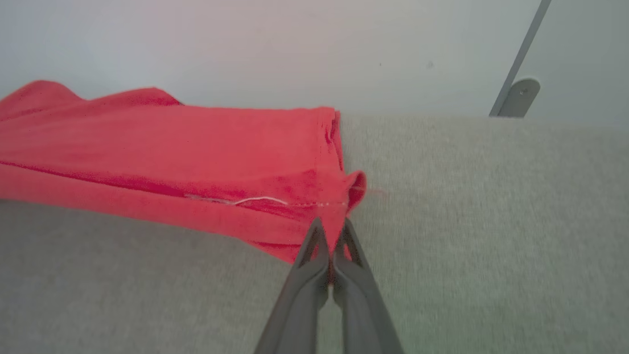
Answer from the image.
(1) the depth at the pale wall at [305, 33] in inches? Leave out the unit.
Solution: 13
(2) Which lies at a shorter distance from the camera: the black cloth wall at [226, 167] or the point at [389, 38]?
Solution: Not in frame.
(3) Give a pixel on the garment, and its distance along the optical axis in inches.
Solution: [163, 153], 9 inches
